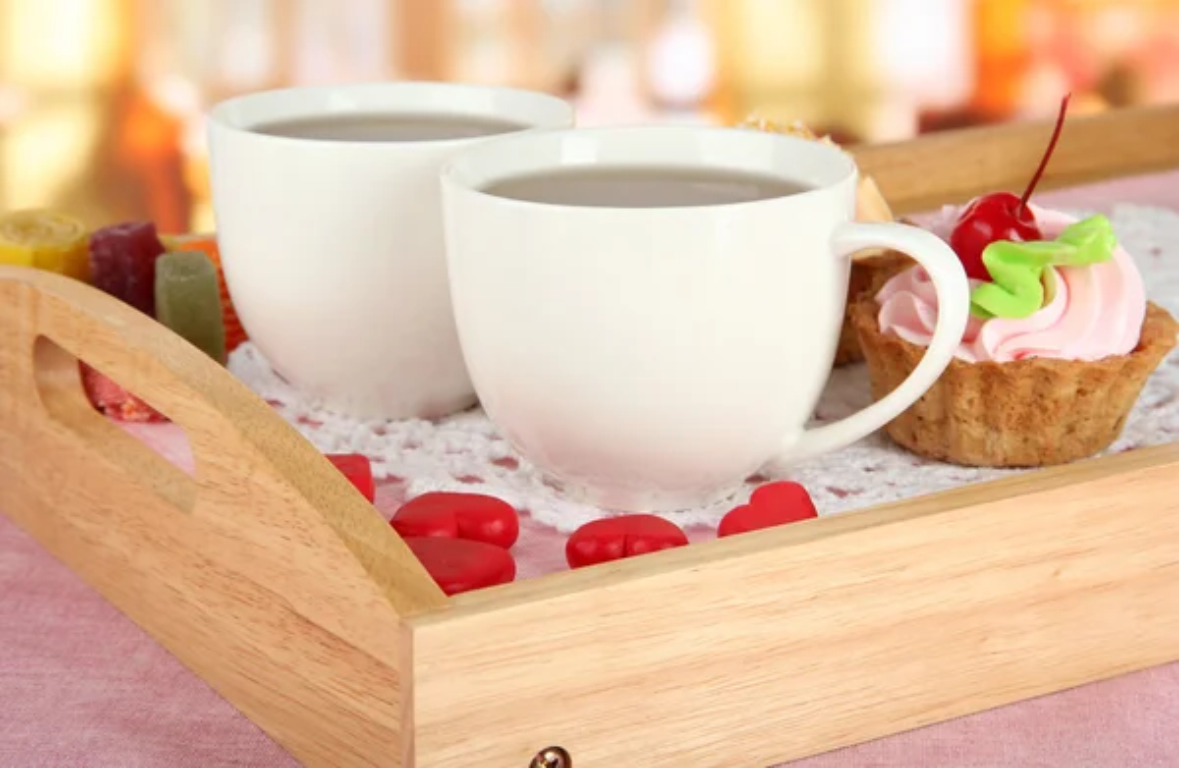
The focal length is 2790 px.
The red cherry on cupcake at (1001,215), the red heart candy at (460,517): bigger? red cherry on cupcake
Checking: how far is the red heart candy at (460,517) from my camera right now? Give it in m. Leave out the unit. 0.674
How long is the pink frosting swirl in actual size? Give it in m. Leave out the unit. 0.069
How far should the jaws open to grab the red cherry on cupcake at (1001,215)? Give it in m. Leave out the unit. 0.021
To pick up the white teacup at (667,311), how wide is it across? Give it in m. Leave out the unit. 0.123
